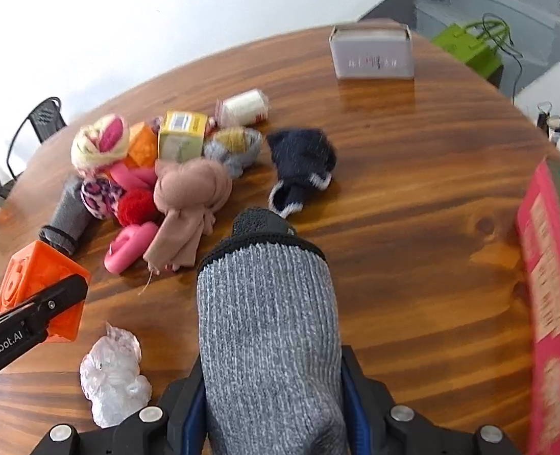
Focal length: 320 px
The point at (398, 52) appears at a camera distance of 34.0 cm.
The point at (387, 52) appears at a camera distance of 34.4 cm.
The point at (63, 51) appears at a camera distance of 148.0 cm.
